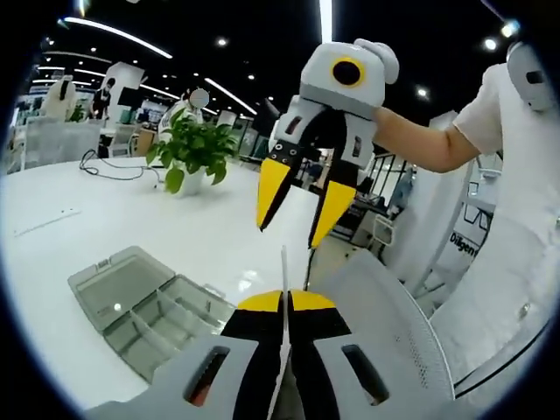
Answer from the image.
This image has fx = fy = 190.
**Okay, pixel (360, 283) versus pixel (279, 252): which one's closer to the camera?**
pixel (360, 283)

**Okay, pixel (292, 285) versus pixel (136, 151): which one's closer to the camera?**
pixel (292, 285)

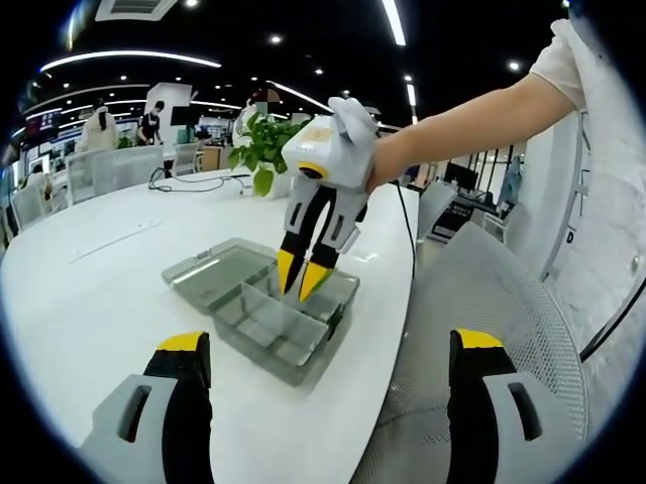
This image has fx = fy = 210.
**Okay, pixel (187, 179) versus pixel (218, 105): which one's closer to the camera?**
pixel (187, 179)

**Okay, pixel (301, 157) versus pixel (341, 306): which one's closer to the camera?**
pixel (301, 157)

